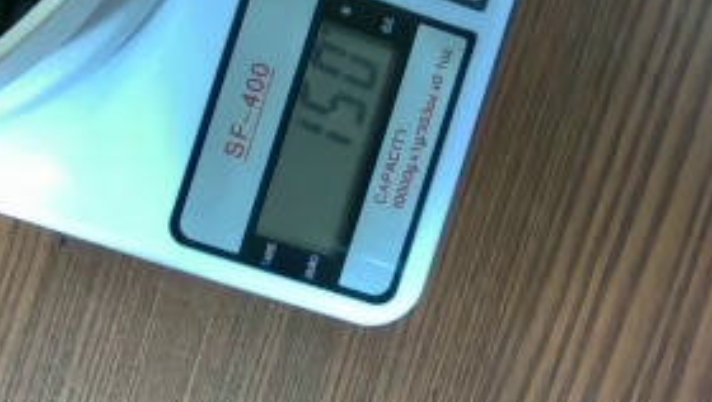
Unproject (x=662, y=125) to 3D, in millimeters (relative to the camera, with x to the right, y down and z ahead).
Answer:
(76, -19, 220)

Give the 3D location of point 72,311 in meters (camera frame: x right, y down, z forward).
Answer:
(-0.072, 0.028, 0.202)

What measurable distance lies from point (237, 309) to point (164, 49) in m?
0.07

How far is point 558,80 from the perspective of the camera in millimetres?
217

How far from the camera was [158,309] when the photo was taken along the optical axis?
20.5cm

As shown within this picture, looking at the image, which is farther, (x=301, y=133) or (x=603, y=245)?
(x=603, y=245)

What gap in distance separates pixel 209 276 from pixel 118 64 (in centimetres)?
5.2

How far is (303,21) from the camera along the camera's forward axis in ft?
0.62

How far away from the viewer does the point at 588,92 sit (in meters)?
0.22

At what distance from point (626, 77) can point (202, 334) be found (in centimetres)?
12.5

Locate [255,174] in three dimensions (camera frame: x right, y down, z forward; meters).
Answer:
(-0.023, -0.006, 0.188)

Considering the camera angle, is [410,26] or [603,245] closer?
[410,26]

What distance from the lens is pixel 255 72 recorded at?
0.613ft

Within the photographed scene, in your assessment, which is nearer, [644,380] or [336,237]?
[336,237]

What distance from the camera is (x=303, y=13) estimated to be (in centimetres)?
18.9

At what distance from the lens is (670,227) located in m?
0.22

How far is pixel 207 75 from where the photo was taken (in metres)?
0.18

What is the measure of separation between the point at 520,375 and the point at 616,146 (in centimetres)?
6.3

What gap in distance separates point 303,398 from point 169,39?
0.311 ft

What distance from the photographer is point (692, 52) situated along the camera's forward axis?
8.70 inches

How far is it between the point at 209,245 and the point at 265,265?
0.01 meters
